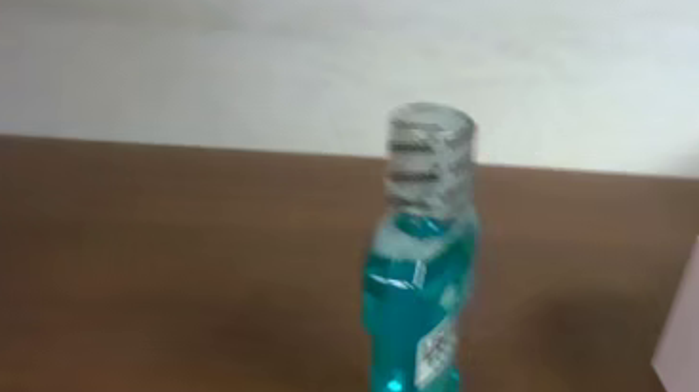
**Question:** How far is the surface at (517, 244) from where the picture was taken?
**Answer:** Approximately 48.3 cm.

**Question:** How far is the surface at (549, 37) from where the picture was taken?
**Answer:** Approximately 56.5 cm.

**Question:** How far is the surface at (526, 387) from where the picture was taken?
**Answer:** Approximately 33.9 cm.

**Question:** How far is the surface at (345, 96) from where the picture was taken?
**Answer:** Approximately 61.1 cm.

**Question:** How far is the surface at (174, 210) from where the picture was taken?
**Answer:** Approximately 52.8 cm.

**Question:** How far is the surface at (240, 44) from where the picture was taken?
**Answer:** Approximately 60.1 cm.

